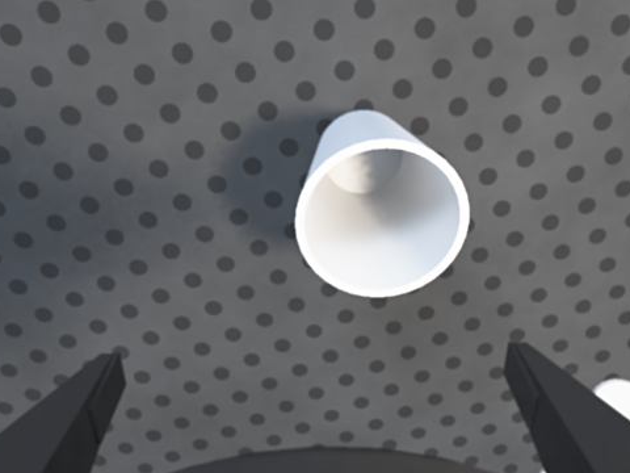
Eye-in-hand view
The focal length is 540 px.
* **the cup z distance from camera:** 27.8 centimeters
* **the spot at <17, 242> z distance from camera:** 29.8 centimeters
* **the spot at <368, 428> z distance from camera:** 36.7 centimeters
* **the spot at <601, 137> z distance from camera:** 29.3 centimeters
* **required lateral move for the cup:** right
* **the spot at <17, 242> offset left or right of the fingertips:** 16.4 centimeters left
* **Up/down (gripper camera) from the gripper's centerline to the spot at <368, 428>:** down
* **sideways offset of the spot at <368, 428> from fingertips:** 3.2 centimeters right
